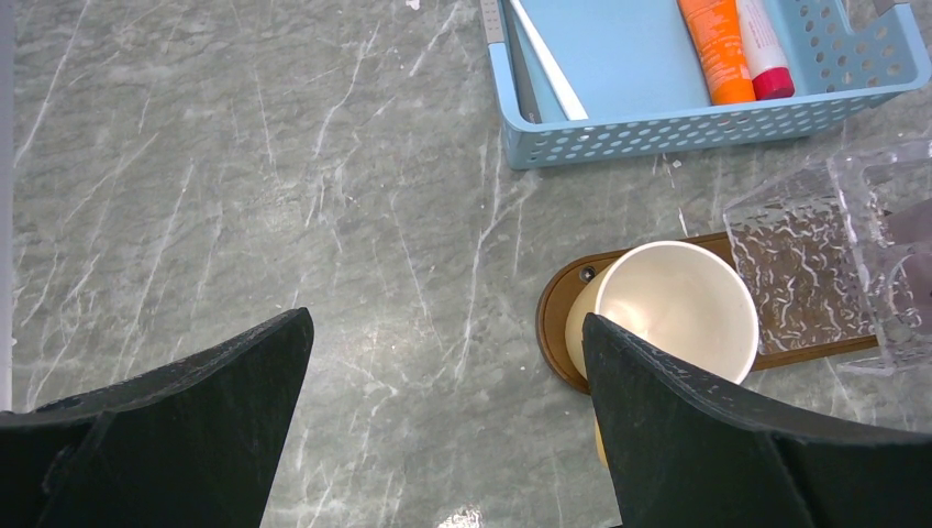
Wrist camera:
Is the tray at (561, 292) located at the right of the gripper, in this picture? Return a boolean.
true
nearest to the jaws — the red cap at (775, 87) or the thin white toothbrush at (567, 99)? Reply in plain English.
Of the two candidates, the red cap at (775, 87) and the thin white toothbrush at (567, 99), the one nearest the TCP is the thin white toothbrush.
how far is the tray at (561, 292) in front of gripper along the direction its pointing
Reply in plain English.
For the fingertips to be even with the tray at (561, 292), the arm must advance 11.6 centimetres.
